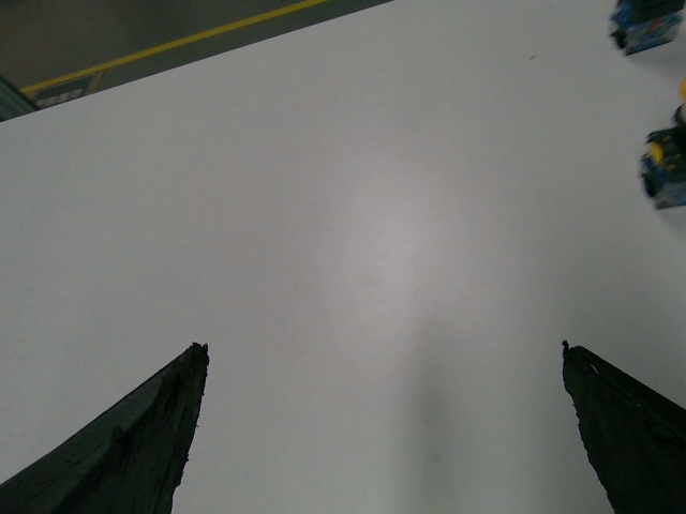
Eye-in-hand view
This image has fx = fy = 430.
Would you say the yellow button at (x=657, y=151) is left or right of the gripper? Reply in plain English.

Measured against the claw, the yellow button at (x=657, y=151) lies right.

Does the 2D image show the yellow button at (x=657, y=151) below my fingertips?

No.

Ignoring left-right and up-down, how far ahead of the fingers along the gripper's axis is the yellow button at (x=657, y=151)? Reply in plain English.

To be level with the yellow button at (x=657, y=151), the gripper must still advance 156 mm.

